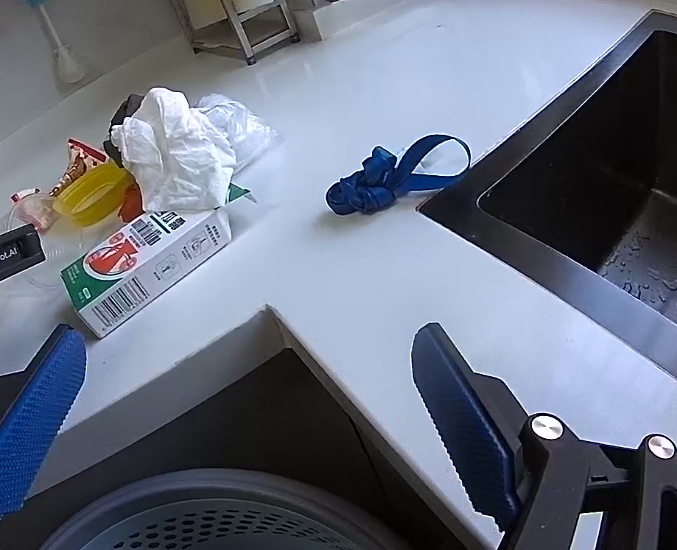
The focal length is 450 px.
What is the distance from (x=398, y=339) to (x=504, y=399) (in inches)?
4.05

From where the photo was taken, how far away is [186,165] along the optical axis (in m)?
0.260

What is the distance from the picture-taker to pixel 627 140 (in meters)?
0.352

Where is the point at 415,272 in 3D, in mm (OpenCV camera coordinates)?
(37, -1, 216)

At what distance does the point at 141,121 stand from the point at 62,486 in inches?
9.62

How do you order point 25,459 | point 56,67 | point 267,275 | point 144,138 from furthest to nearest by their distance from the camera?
1. point 56,67
2. point 144,138
3. point 267,275
4. point 25,459

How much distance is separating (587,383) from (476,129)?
0.193 metres

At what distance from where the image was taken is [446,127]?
300 millimetres

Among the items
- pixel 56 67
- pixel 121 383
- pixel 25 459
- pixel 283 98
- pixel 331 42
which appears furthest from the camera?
pixel 56 67

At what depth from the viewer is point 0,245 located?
0.165 meters

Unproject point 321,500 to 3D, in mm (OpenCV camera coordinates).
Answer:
(-4, 116, 212)

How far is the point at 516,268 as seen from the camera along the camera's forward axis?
200mm

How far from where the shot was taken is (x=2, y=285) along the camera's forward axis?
11.95 inches

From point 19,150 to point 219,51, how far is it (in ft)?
1.166

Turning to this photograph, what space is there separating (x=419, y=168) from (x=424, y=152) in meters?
0.025

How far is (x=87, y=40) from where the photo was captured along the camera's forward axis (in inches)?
21.74

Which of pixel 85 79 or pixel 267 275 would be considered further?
pixel 85 79

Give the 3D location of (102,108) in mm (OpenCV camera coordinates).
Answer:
(-357, -252, 590)

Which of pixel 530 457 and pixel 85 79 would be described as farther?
pixel 85 79

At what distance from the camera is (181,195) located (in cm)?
25.8

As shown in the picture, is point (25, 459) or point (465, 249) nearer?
point (25, 459)

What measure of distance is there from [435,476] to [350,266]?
0.117 metres

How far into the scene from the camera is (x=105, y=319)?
0.229 m
